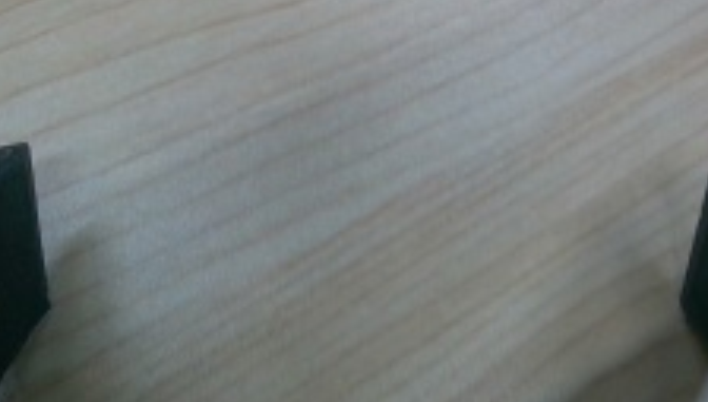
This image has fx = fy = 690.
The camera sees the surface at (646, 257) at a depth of 10.4 centimeters.
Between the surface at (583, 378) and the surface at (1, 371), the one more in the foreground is the surface at (1, 371).
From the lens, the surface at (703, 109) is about 11.4 centimeters away.
